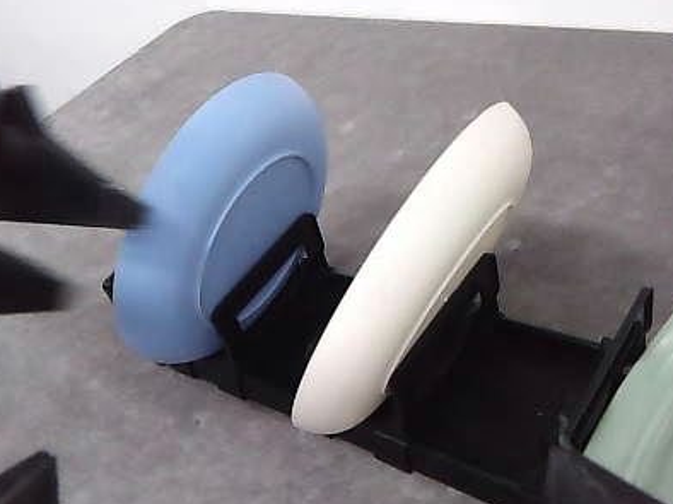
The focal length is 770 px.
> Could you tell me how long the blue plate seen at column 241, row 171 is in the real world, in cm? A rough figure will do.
19 centimetres
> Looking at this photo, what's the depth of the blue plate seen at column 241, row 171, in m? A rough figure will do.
0.43 metres
